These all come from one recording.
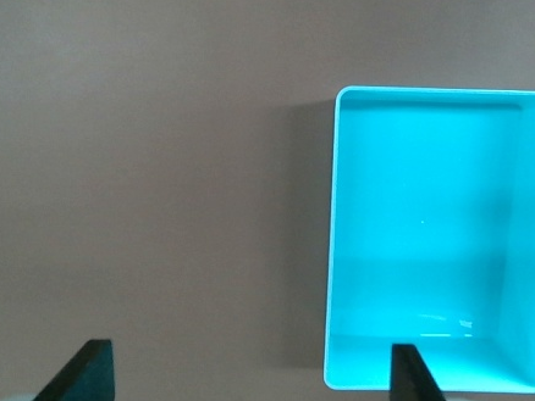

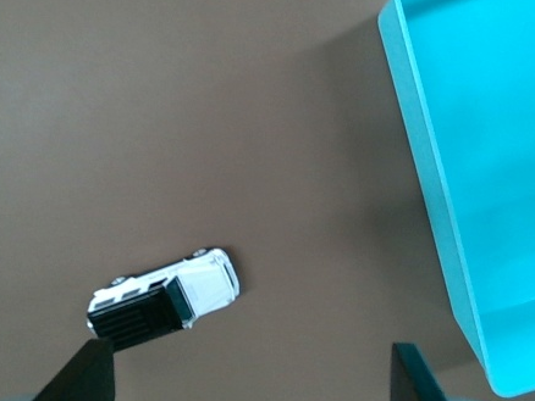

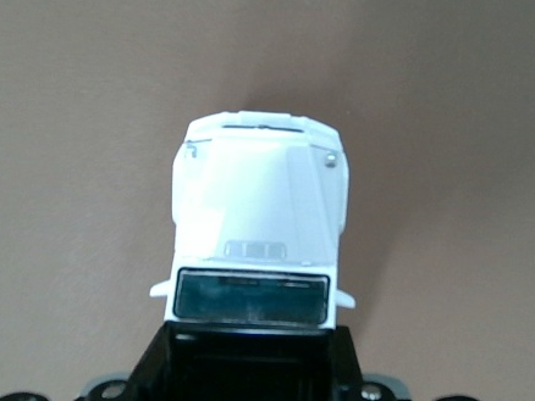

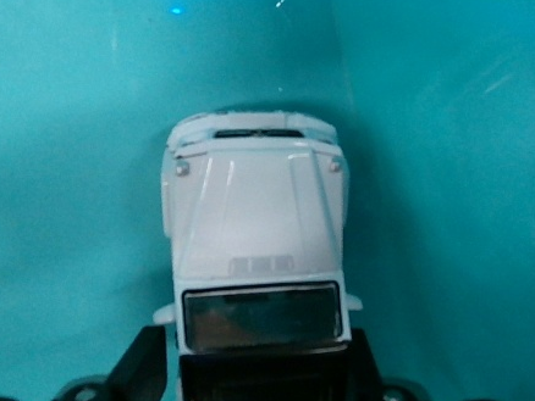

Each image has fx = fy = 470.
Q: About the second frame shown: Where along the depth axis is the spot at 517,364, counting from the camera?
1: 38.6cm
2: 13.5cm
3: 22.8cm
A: 1: 38.6cm
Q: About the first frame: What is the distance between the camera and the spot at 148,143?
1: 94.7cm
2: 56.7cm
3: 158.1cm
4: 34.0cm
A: 2: 56.7cm
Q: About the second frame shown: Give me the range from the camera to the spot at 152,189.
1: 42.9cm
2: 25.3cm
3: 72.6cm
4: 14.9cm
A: 1: 42.9cm
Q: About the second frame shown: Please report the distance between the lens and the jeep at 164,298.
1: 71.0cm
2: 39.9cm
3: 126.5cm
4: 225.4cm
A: 2: 39.9cm
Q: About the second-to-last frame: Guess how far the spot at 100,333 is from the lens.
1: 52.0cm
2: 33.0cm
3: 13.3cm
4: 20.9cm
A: 4: 20.9cm
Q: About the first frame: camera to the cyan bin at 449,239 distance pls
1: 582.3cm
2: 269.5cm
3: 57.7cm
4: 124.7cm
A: 3: 57.7cm
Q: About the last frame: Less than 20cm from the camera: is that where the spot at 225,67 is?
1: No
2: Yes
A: 2: Yes
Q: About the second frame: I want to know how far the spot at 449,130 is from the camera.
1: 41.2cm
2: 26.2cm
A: 1: 41.2cm
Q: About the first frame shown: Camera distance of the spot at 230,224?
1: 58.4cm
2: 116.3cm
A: 1: 58.4cm
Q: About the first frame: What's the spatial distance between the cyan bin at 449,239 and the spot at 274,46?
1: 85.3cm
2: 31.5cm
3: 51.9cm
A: 2: 31.5cm
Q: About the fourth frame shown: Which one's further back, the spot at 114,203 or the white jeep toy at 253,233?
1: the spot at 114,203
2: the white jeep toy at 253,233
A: 1: the spot at 114,203
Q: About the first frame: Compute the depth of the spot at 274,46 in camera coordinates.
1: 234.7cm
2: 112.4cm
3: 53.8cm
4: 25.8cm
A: 3: 53.8cm
